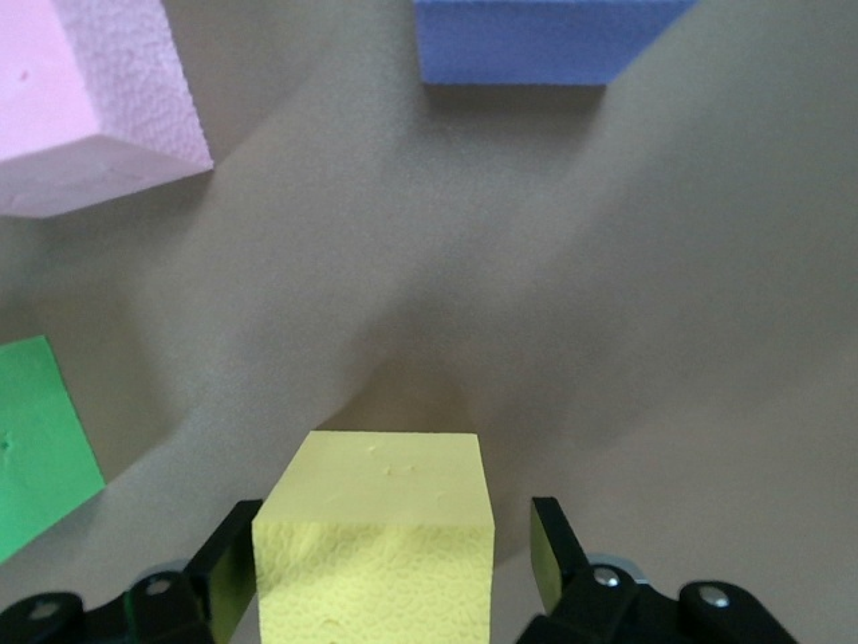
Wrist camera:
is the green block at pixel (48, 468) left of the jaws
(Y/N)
Y
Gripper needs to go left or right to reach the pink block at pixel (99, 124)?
Left for the pink block at pixel (99, 124).
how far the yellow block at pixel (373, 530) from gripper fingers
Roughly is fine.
Distance is 4 centimetres.
